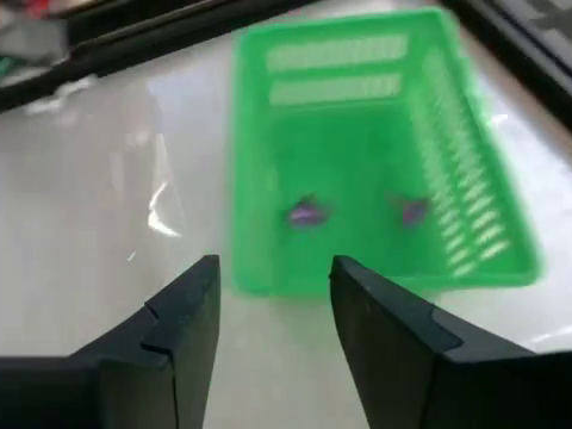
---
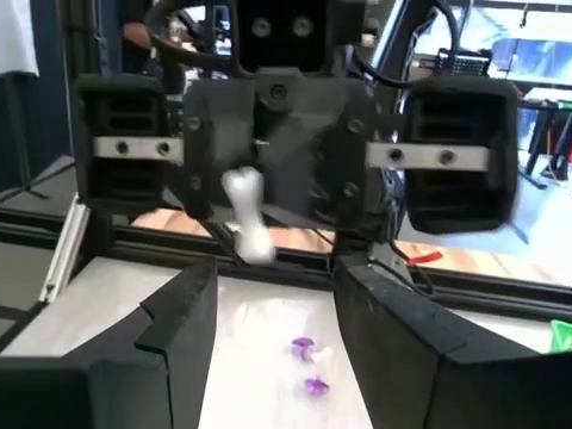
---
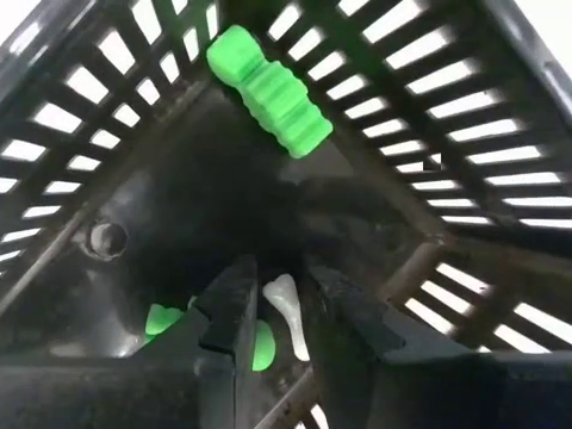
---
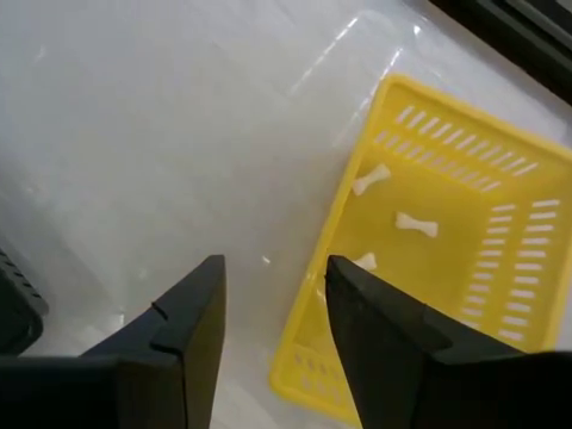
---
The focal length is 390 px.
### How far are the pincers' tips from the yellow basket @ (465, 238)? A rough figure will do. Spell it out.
Sixteen centimetres.

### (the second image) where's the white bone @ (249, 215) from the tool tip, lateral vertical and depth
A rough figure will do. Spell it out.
Left one centimetre, then up zero centimetres, then forward four centimetres.

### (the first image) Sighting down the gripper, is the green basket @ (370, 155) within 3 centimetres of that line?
No.

